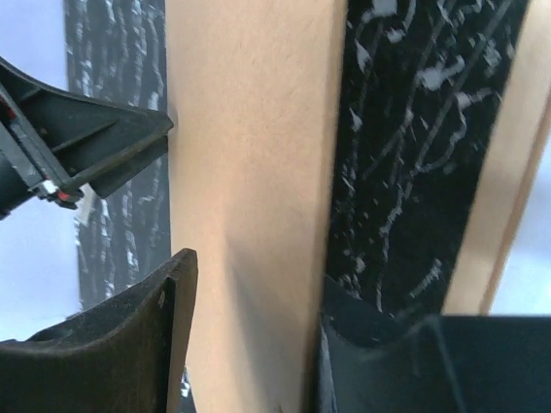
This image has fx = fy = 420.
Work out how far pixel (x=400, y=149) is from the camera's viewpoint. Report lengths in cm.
21.4 cm
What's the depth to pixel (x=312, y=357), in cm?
8.3 cm
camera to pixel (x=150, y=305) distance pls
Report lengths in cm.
9.0 cm
